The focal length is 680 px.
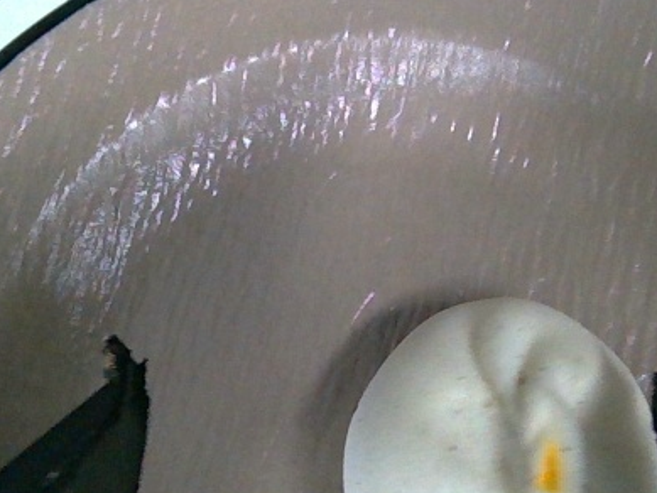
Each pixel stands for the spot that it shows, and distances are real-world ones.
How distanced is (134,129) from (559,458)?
0.110 metres

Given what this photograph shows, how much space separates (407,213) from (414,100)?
2.6cm

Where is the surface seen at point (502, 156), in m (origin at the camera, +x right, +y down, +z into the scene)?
(0.038, -0.020, 0.148)

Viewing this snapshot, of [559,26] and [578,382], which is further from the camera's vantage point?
[559,26]

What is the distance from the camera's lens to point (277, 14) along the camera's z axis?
0.150 m

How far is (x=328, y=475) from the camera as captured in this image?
0.132 metres

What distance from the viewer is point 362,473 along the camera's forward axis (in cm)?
10.7

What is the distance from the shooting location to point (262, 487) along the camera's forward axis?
132 mm

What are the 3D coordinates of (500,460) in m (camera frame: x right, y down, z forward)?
(0.025, 0.031, 0.096)

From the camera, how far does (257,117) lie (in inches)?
6.09

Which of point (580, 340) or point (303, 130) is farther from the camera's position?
point (303, 130)

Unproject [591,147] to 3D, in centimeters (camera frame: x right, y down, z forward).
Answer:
(5.6, -2.1, 14.1)

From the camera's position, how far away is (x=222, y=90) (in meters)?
0.153

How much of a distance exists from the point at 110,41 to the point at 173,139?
0.025m

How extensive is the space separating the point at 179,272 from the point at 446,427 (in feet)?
0.241

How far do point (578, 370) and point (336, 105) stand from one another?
0.080 metres

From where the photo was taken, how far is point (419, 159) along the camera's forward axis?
0.497ft

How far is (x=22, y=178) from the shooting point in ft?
0.471

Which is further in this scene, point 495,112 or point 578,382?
point 495,112

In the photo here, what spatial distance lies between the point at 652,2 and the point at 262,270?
0.097 m

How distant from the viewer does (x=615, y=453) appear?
100mm
